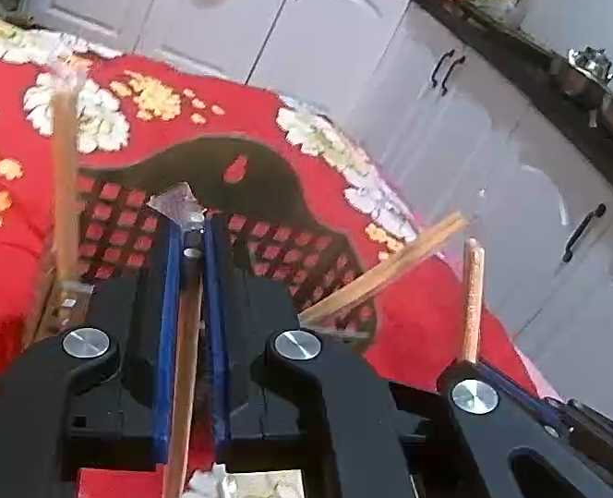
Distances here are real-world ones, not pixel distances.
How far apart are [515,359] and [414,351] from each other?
0.457ft

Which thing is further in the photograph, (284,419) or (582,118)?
(582,118)

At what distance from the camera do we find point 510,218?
1191 millimetres

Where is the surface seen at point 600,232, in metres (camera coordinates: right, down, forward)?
(0.540, 0.003, 0.950)

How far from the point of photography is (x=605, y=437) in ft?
0.71

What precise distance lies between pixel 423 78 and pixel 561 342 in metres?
1.00

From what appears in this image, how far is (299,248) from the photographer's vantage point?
351 mm

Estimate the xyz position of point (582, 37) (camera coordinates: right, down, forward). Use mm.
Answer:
(1009, -658, 1748)

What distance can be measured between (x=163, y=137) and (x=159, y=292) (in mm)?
488

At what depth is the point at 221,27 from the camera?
1786 mm

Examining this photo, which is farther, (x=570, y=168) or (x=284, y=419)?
(x=570, y=168)

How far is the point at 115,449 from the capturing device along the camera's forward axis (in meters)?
0.07

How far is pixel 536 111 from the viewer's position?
3.865 ft

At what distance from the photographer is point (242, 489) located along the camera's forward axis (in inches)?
12.64

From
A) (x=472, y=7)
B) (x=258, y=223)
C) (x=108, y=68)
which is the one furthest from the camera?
(x=472, y=7)

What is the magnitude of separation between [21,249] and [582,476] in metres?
0.38

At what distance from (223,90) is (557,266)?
2.388 feet

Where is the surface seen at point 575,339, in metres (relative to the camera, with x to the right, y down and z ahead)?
(0.488, 0.188, 0.948)

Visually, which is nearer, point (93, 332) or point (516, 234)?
point (93, 332)

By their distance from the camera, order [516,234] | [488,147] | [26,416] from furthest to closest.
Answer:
[488,147] → [516,234] → [26,416]

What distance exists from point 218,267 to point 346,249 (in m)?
0.25

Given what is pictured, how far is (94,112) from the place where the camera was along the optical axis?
508 millimetres

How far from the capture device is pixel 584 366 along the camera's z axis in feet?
2.98
